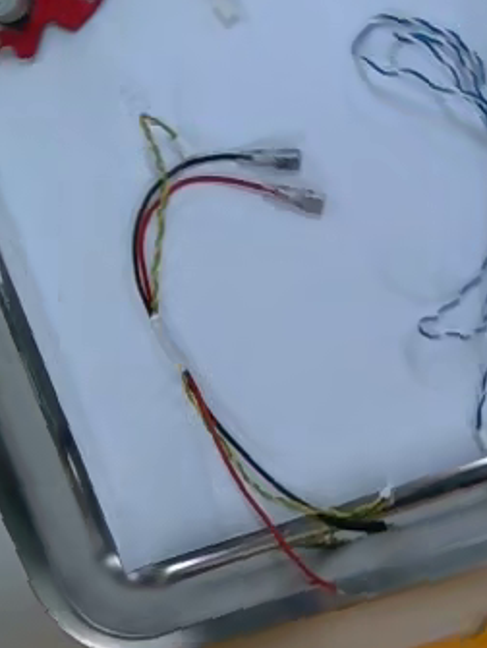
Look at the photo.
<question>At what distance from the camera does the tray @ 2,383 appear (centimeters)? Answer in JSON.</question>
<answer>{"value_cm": 27.4}</answer>
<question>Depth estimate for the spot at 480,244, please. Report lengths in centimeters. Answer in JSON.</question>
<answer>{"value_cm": 27.2}</answer>
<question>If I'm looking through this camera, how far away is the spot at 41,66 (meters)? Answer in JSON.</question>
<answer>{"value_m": 0.277}</answer>
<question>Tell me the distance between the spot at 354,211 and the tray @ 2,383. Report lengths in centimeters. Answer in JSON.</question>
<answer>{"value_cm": 14.0}</answer>
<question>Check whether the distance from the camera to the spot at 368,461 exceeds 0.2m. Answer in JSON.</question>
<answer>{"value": true}</answer>
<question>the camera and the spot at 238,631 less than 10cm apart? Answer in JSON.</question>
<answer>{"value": false}</answer>
